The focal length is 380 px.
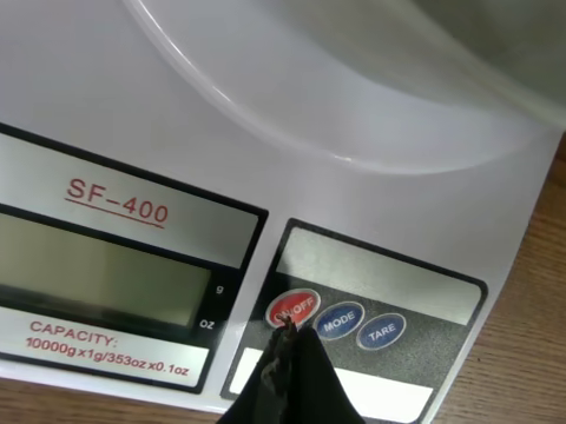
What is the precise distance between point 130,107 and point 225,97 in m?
0.02

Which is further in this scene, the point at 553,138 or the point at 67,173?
the point at 553,138

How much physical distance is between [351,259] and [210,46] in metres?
0.06

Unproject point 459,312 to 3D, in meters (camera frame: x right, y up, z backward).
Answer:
(0.055, -0.031, -0.116)

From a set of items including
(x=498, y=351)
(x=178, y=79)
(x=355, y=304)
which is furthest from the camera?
(x=498, y=351)

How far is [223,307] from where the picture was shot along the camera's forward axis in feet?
0.34

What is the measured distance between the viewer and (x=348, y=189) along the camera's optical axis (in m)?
0.10

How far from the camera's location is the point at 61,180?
88 mm

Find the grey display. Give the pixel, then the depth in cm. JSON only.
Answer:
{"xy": [91, 265], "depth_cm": 9.4}

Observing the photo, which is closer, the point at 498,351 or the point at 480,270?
the point at 480,270

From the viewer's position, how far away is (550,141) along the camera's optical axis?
0.365 ft

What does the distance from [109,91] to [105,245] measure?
0.117 feet

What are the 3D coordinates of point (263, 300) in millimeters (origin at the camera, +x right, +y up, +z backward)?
(-5, -24, -104)

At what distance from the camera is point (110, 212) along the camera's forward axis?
0.09 meters

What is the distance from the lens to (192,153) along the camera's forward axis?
9.1 centimetres

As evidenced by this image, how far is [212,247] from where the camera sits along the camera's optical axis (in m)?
0.10

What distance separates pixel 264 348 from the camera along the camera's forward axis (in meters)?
0.11
